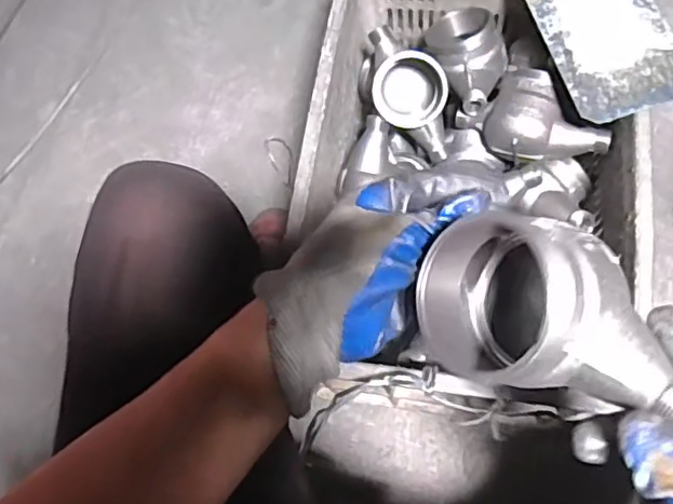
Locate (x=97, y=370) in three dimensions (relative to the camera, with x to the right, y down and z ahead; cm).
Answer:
(-14.3, 7.1, 39.6)

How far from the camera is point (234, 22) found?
99.4 centimetres

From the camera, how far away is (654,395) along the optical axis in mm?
269

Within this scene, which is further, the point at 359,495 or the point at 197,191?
the point at 359,495

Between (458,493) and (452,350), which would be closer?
(452,350)

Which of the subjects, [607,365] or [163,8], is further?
[163,8]

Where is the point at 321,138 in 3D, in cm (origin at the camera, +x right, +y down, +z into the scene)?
(-1.4, -11.3, 63.0)

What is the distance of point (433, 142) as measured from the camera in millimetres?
724

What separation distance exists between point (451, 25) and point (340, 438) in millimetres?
509

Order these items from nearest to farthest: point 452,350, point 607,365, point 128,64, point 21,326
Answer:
point 607,365 → point 452,350 → point 21,326 → point 128,64

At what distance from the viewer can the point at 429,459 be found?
77.7 cm

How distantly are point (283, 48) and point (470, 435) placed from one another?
0.616 m

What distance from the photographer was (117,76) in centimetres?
98.5

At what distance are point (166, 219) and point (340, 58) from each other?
346 millimetres

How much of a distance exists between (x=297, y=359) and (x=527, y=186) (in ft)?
1.451

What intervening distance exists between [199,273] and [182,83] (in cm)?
62.3

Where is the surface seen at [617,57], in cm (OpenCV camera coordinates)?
(27.7, -19.2, 61.5)

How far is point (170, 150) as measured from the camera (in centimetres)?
93.2

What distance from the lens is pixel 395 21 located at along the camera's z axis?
0.797 metres

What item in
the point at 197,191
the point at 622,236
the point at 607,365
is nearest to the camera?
the point at 607,365

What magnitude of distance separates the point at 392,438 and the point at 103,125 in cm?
61.2

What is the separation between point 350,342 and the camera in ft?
1.083

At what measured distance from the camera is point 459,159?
0.735m
